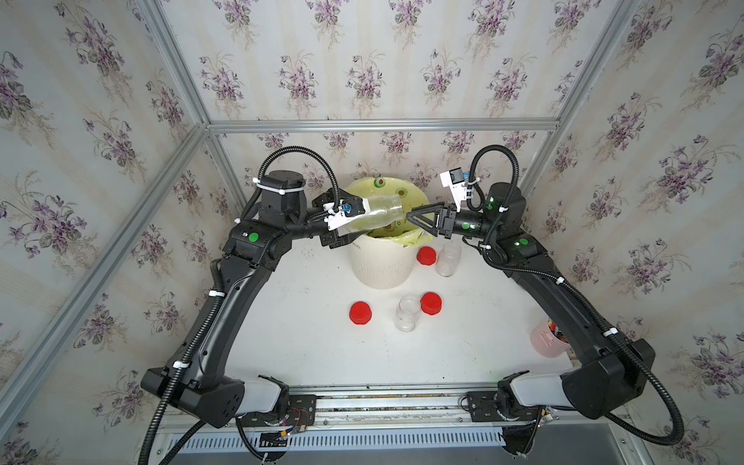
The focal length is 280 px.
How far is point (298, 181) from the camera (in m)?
0.48
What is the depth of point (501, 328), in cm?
89.8
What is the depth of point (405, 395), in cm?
78.2
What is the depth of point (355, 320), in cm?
90.0
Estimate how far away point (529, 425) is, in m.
0.72
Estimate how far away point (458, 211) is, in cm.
60.1
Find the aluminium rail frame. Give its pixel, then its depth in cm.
(405, 415), 74.1 cm
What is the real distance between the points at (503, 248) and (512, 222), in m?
0.05
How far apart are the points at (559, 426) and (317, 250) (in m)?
0.89
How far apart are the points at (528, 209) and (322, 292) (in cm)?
92.0
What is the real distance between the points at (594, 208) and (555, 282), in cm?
55.7
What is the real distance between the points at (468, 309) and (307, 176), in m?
0.79
